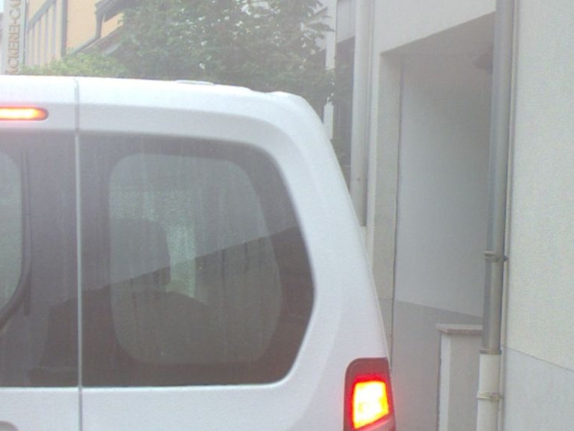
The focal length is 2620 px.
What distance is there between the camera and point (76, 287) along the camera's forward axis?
5.51 m

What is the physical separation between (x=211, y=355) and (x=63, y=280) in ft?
1.16

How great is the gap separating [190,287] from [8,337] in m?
0.41

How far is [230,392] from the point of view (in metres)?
5.54

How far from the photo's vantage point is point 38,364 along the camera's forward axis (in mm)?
5441

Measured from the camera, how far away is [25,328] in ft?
18.1

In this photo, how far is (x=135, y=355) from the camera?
549 cm

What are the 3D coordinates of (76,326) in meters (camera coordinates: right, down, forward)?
(-0.45, 0.23, 5.54)

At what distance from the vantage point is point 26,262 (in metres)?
5.49

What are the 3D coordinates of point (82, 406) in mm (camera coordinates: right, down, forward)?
(-429, 397, 5502)

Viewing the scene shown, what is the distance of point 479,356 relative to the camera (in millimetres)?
15705

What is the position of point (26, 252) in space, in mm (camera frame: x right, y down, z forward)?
(-549, 76, 5507)

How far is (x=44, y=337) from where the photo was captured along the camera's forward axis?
5.47m

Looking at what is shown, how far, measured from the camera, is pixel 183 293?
5599 millimetres

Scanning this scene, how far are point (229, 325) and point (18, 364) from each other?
459mm
